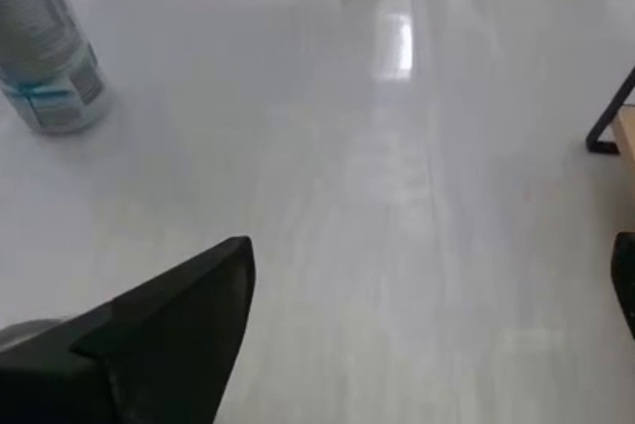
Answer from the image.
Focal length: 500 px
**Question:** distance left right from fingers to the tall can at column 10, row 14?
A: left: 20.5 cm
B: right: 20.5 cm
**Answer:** A: left: 20.5 cm

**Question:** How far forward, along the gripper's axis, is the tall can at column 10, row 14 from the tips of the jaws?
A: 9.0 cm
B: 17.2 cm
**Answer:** B: 17.2 cm

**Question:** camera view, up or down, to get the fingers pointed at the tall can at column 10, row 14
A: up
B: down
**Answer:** A: up

